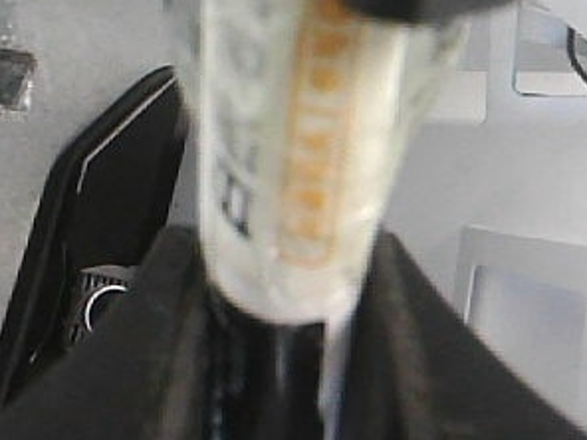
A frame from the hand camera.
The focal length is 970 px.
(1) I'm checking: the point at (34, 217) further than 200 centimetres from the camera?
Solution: no
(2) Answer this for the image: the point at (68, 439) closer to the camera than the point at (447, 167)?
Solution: yes
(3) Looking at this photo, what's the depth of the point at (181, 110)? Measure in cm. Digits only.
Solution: 96.7
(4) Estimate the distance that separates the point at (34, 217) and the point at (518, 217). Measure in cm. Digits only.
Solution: 59.9
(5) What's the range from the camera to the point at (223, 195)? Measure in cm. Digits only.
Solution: 9.5
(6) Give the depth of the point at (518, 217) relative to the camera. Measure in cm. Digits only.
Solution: 56.2
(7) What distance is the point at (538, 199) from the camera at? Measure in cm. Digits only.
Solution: 55.2
